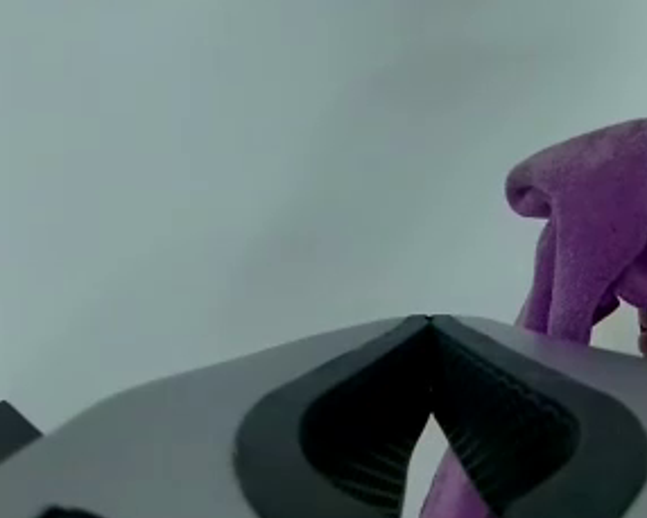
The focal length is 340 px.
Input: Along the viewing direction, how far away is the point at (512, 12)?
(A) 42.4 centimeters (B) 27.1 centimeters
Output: B
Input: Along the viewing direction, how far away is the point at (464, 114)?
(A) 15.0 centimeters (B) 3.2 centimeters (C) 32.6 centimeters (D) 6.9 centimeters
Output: C
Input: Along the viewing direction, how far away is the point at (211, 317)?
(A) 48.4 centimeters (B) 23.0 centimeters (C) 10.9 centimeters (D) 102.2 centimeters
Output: A
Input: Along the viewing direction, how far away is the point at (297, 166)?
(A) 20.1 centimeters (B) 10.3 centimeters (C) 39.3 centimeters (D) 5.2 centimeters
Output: C
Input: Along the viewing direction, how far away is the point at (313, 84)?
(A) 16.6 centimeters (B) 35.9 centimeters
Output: B
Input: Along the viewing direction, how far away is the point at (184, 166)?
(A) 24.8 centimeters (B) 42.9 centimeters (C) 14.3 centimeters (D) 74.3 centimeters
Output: B
